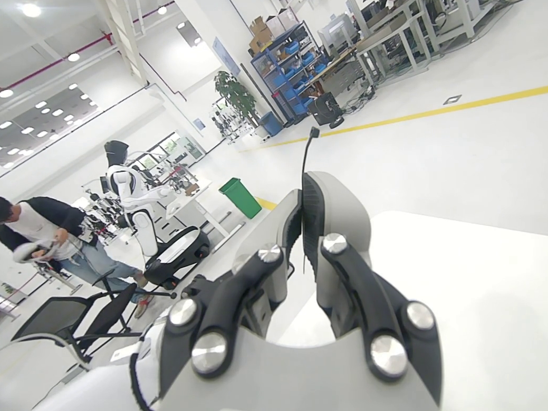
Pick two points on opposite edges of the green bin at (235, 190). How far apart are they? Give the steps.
Real size ≈ 48.2 cm
Opposite edges: (227, 182), (257, 212)
Size in the image = √((257 - 227)² + (212 - 182)²) = 42 px
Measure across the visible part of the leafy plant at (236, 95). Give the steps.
Real size ≈ 120.6 cm
Opposite edges: (216, 75), (254, 114)
Size in the image = √((254 - 216)² + (114 - 75)²) = 54 px
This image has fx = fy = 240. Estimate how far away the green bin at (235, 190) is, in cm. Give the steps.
Distance = focal length · real size / size in the image = 240 · 48.2 / 42 = 275.4 cm
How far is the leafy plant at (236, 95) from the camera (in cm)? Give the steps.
Distance = focal length · real size / size in the image = 240 · 120.6 / 54 = 536.0 cm
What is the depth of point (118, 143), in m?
2.374
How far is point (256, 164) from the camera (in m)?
4.475
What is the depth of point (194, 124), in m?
6.783
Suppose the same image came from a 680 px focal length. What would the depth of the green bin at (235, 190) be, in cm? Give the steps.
Distance = focal length · real size / size in the image = 680 · 48.2 / 42 = 780.4 cm
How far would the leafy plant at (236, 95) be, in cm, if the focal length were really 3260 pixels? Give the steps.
Distance = focal length · real size / size in the image = 3260 · 120.6 / 54 = 7280.7 cm
